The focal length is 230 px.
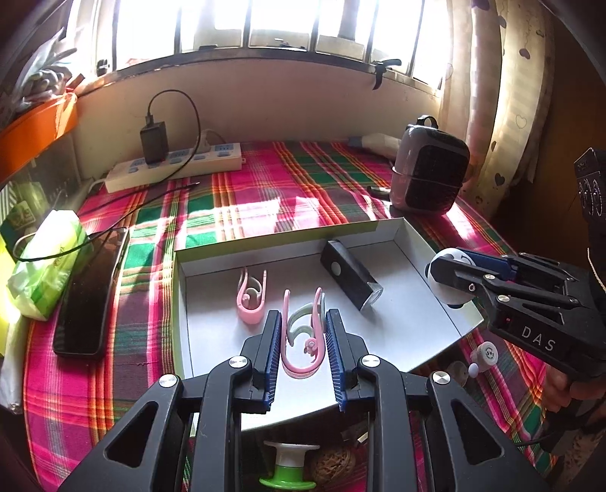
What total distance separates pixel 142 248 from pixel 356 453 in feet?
0.913

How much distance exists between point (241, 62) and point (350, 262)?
1.420 feet

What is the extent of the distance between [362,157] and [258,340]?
1.566 feet

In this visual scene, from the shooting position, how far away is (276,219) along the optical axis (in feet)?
0.901

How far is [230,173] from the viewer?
13.70 inches

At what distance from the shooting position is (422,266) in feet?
0.759

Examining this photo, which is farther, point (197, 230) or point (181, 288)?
point (197, 230)

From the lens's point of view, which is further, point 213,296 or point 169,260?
point 169,260

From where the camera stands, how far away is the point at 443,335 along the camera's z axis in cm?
18.4

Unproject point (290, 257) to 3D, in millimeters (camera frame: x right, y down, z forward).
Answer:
(-12, 0, 228)

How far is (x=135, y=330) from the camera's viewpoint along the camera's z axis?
156 millimetres

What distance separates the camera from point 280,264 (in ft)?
0.732

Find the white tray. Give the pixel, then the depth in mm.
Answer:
(428, 326), 191 mm

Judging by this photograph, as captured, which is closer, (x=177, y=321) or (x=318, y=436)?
(x=318, y=436)

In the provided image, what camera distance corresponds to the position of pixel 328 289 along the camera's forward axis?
210 millimetres

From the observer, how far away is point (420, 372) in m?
0.160

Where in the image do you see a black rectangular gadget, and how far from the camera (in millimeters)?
(350, 278), 197 millimeters

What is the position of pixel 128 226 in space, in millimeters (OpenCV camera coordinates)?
(-225, -39, 240)

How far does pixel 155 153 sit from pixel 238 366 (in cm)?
38.4
